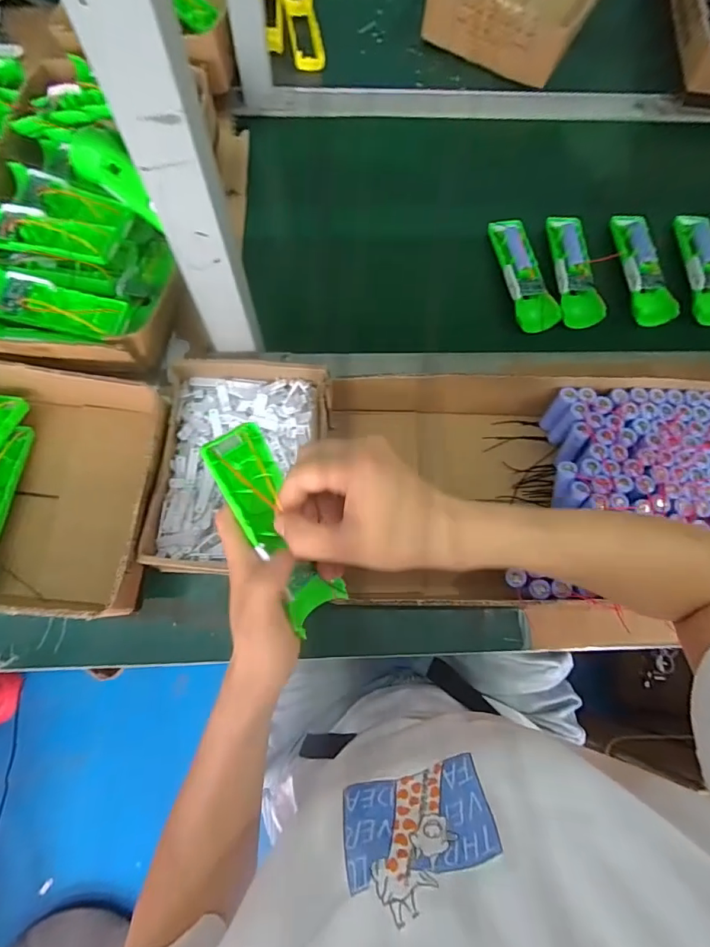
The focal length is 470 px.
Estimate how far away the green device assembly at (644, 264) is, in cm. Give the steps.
Edges: (630, 215), (660, 326)
Real size ~ 14.4 cm
Size in pixels = sqrt((660 - 630)**2 + (326 - 215)**2) = 115 px
Depth = focal length * real size / size in pixels = 470 * 14.4 / 115 = 58.9 cm
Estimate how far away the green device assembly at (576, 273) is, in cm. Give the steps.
Edges: (566, 217), (587, 329)
Real size ~ 14.3 cm
Size in pixels = sqrt((587 - 566)**2 + (329 - 217)**2) = 114 px
Depth = focal length * real size / size in pixels = 470 * 14.3 / 114 = 59.0 cm
